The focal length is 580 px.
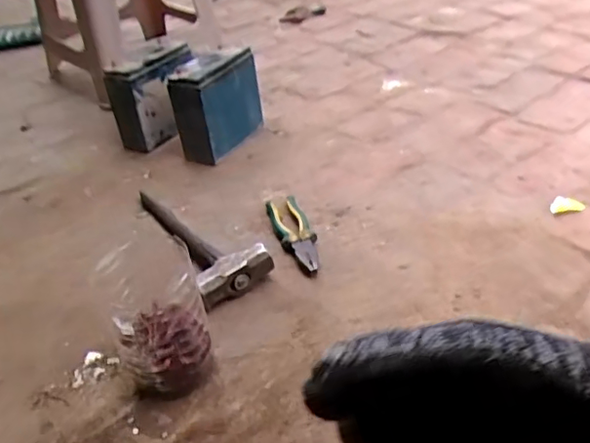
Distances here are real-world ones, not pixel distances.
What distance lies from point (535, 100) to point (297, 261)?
2.293 ft

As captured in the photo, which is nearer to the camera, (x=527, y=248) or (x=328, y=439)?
(x=328, y=439)

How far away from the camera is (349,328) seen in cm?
72.8

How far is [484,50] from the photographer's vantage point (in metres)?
1.479

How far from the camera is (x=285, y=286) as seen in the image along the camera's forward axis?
0.801 m

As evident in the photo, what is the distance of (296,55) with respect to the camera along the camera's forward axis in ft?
5.043

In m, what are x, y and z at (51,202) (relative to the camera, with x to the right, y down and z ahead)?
(-0.437, -0.034, 1.034)

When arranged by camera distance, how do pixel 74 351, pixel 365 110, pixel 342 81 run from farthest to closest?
pixel 342 81 → pixel 365 110 → pixel 74 351

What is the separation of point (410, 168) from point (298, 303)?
369mm

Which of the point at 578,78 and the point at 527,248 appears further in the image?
the point at 578,78

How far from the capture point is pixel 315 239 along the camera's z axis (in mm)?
856

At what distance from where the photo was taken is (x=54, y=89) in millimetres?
1491

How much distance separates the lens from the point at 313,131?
1188 mm

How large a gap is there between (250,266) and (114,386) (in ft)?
0.733

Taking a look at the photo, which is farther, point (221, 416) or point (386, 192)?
point (386, 192)

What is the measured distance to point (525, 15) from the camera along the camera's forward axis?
174.8 centimetres

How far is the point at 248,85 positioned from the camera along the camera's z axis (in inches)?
44.95

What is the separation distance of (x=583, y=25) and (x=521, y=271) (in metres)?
1.141

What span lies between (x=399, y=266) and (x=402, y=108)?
0.548 m

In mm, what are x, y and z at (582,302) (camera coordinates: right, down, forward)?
(358, 100, 716)

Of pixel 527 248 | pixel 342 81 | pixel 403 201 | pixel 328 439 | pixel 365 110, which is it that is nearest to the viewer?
pixel 328 439

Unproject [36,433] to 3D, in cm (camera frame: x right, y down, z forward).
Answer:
(-28.2, 23.1, 62.8)

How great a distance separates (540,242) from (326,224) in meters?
0.312
